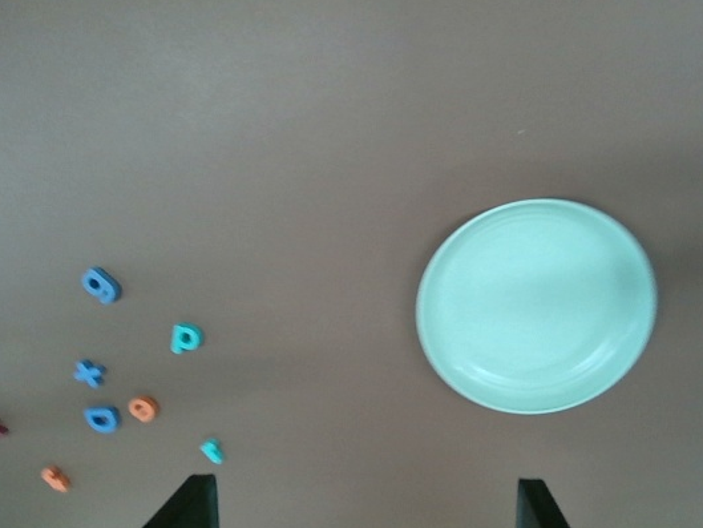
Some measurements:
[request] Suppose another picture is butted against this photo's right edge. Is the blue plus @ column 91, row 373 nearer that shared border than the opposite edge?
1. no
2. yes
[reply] 1. no
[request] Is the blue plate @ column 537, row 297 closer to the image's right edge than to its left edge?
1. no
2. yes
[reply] 2. yes
